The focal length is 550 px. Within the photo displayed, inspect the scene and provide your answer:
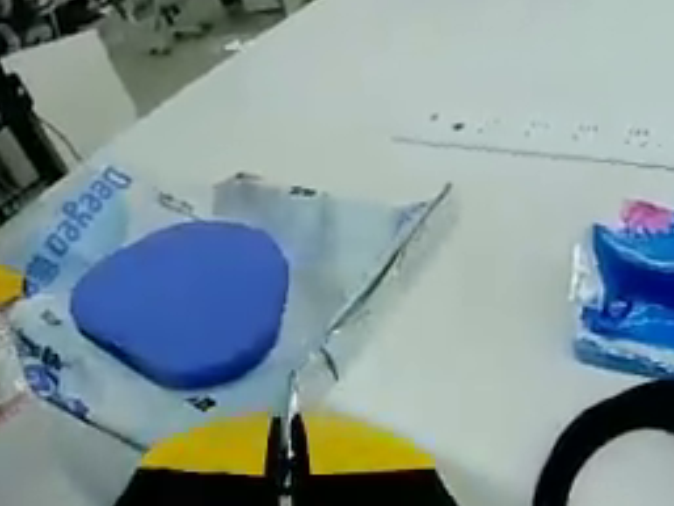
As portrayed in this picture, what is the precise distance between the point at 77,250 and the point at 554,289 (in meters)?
0.251

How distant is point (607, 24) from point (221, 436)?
0.584m

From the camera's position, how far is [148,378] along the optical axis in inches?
6.79

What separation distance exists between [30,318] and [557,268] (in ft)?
0.914

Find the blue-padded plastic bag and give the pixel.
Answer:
(195, 300)

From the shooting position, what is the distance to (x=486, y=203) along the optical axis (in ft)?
1.229

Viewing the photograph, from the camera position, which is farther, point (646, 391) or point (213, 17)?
point (213, 17)

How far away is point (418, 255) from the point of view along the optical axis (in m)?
0.361

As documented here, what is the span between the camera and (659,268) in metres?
0.246

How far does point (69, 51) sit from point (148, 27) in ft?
9.219

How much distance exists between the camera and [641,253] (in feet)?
0.836

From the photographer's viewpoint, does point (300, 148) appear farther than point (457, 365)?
Yes

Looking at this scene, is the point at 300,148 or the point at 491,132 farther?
the point at 300,148

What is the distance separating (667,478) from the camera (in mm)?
195

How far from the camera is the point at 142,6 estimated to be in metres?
4.431

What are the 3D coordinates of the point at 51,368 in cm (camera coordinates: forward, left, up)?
(19.1, 10.8, -4.8)

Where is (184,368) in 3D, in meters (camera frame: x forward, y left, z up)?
(0.165, 0.046, -0.037)

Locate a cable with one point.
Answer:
(654, 496)

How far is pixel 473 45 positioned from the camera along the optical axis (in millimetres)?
578
